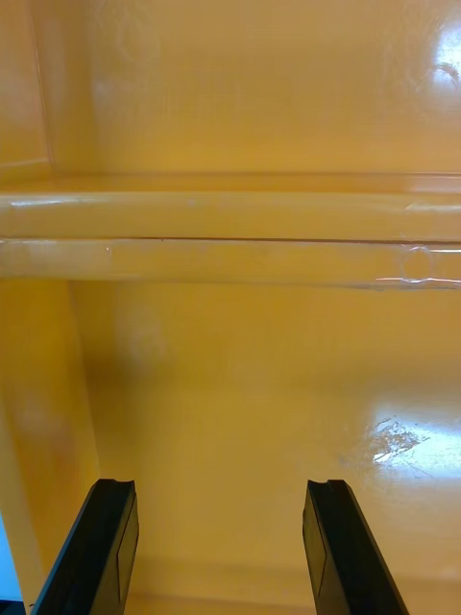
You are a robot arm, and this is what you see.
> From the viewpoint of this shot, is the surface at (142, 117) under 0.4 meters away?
yes
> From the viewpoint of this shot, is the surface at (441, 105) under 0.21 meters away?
yes
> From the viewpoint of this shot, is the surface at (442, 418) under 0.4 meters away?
yes
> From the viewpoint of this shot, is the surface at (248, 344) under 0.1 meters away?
no
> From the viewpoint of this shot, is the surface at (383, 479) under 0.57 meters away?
yes
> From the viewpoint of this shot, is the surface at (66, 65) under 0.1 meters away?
no
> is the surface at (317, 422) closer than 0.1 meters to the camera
no
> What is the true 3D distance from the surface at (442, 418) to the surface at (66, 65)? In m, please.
approx. 0.267 meters
